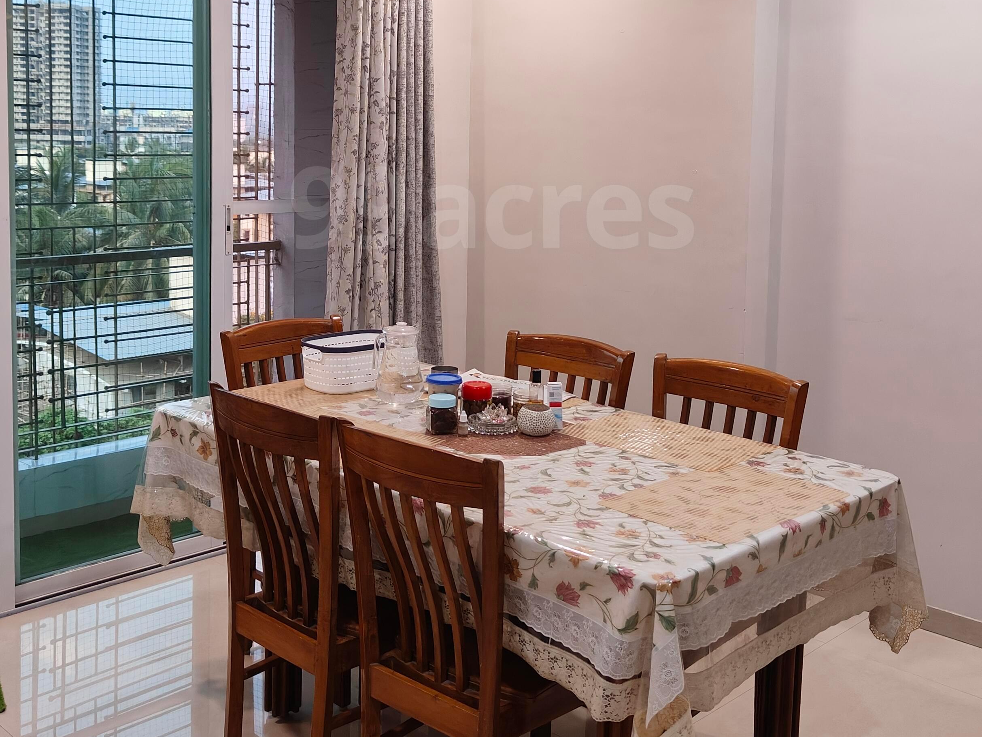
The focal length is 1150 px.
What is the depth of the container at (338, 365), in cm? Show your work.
Edges: (301, 360), (381, 360)
Real span ≈ 23.3 cm
Apparent span = 381 - 301 = 80 px
Distance from the camera = focal length * real span / apparent span = 1150 * 23.3 / 80 = 334.9 cm
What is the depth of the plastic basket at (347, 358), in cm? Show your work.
Edges: (301, 360), (381, 360)
Real span ≈ 23.2 cm
Apparent span = 381 - 301 = 80 px
Distance from the camera = focal length * real span / apparent span = 1150 * 23.2 / 80 = 333.5 cm
